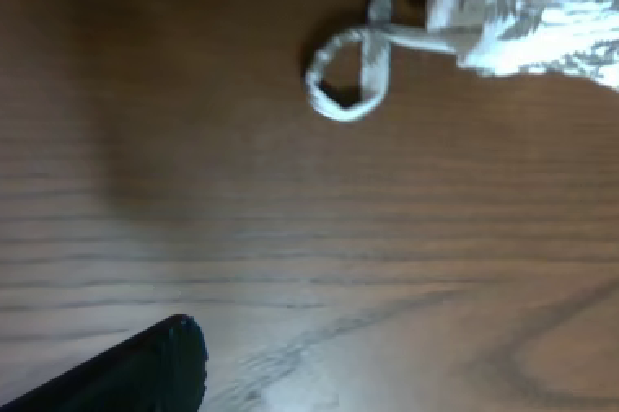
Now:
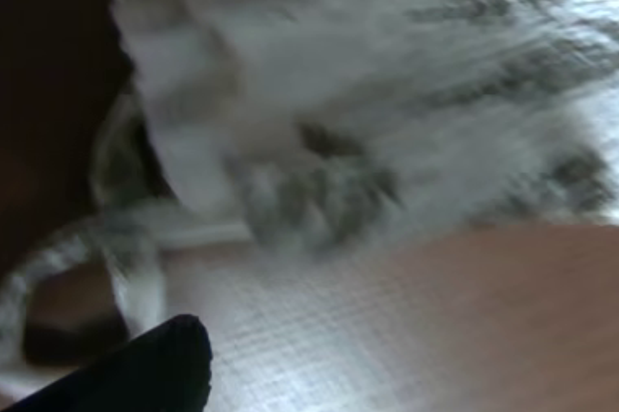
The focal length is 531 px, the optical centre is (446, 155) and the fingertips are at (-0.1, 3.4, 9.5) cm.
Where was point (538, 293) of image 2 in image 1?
[577, 168]
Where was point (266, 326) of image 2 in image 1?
[432, 122]
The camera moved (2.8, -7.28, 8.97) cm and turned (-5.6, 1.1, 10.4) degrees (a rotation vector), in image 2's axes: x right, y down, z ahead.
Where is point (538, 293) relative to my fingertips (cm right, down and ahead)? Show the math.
Match in image 1: (577, 168)
Lens distortion: small
With the camera's turn undone = (577, 168) rotated by (5.6, -1.1, -10.4) degrees = (562, 93)
Disparity in y = 93 - 293 = -200 px
Pixels from centre = 93 - 155 = -62 px
Depth = (focal length · move down - pixels from centre · move ahead) / disparity = (531 · (-7.28) - (-62) · 8.97) / (-200) = (-3865.68 - (-556.14)) / (-200) = -3309.54 / (-200) = 16.5 cm
Right of the camera = (x - centre x) · depth / focal length = (538 - 446) · 16.5 / 531 = 2.9 cm
Down from the camera = (y - centre y) · depth / focal length = (293 - 155) · 16.5 / 531 = 4.3 cm
Offset = (right, down, depth) - fingertips = (2.9, 4.3, 16.5) - (-0.1, 3.4, 9.5) = (3.0, 0.9, 7.0) cm
If I closed now, would that point be between the fingertips? no
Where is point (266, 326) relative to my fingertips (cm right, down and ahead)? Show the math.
Match in image 1: (432, 122)
Lens distortion: small
With the camera's turn undone = (432, 122) rotated by (5.6, -1.1, -10.4) degrees = (411, 74)
Disparity in y = 74 - 326 = -252 px
Pixels from centre = 74 - 155 = -81 px
Depth = (focal length · move down - pixels from centre · move ahead) / disparity = (531 · (-7.28) - (-81) · 8.97) / (-252) = (-3865.68 - (-726.57)) / (-252) = -3139.11 / (-252) = 12.5 cm
Right of the camera = (x - centre x) · depth / focal length = (266 - 446) · 12.5 / 531 = -4.2 cm
Down from the camera = (y - centre y) · depth / focal length = (326 - 155) · 12.5 / 531 = 4.0 cm
Offset = (right, down, depth) - fingertips = (-4.2, 4.0, 12.5) - (-0.1, 3.4, 9.5) = (-4.1, 0.6, 3.0) cm
If I closed now, would that point be between the fingertips? no
